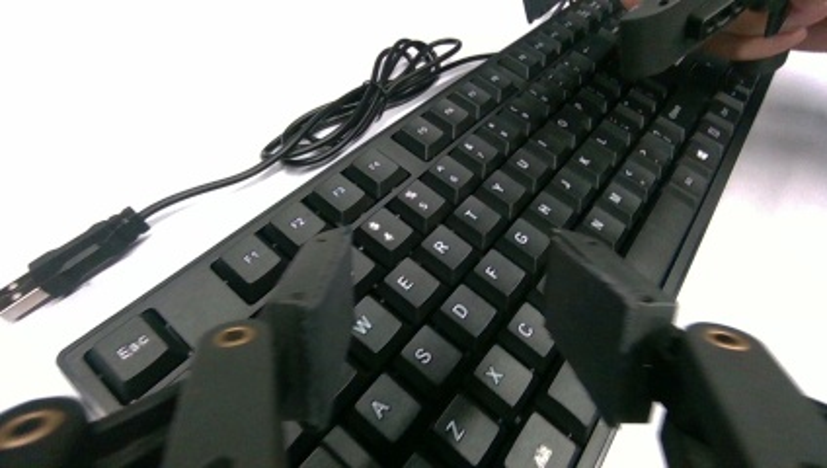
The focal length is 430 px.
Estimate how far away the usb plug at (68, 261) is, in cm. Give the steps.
Physical span ≈ 1.3 cm
Edge pixels: (60, 247), (81, 282)
Apparent span = √((81 - 60)² + (282 - 247)²) = 41 px
Distance from the camera = focal length · physical span / apparent span = 430 · 1.3 / 41 = 13.6 cm
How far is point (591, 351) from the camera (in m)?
0.080
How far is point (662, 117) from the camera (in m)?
0.211
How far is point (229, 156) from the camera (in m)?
0.182
